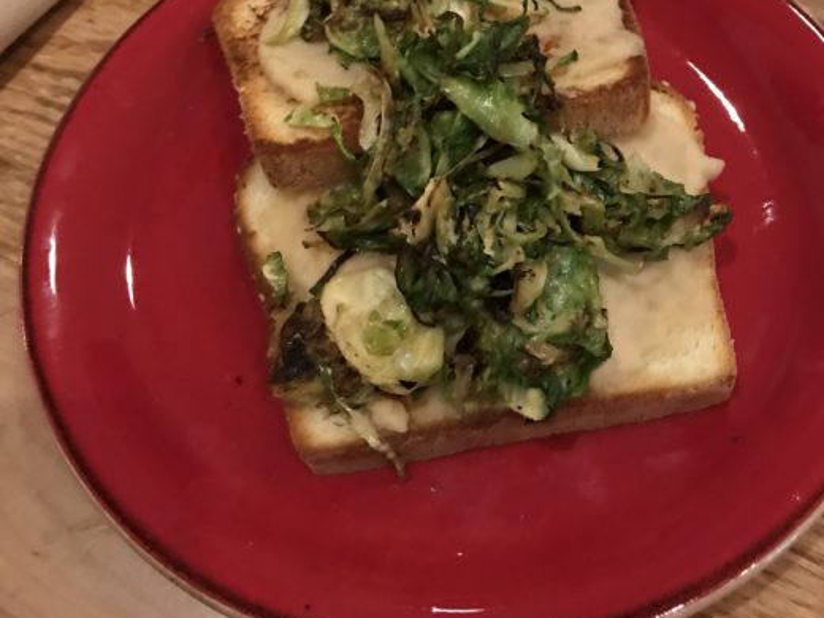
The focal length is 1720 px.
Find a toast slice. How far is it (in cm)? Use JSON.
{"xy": [636, 309], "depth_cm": 43.4}
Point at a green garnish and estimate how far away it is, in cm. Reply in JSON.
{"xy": [473, 179], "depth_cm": 43.3}
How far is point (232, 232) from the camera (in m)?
0.471
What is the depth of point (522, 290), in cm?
41.6
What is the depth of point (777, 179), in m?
0.466
